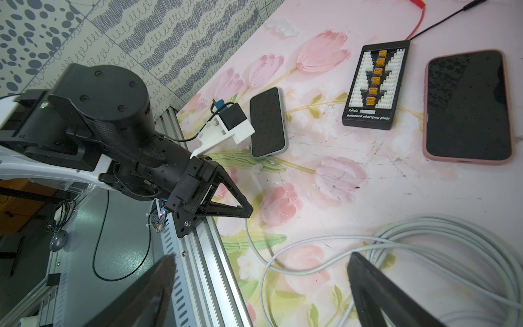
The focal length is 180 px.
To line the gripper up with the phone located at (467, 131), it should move 25.2 centimeters to the right and 1.8 centimeters up.
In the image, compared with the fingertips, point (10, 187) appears higher.
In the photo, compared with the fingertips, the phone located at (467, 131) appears higher.
